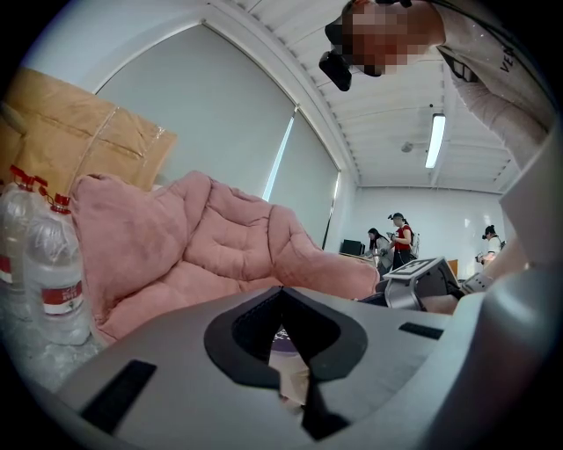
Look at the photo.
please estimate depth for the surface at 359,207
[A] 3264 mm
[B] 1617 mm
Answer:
[A]
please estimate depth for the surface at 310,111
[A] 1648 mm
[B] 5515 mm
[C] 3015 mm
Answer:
[A]
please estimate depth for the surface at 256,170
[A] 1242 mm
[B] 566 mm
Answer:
[A]
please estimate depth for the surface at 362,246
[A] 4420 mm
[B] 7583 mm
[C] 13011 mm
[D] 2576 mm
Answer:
[D]
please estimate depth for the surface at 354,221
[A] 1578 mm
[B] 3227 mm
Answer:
[B]
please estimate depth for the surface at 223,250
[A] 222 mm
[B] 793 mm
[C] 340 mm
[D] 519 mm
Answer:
[D]
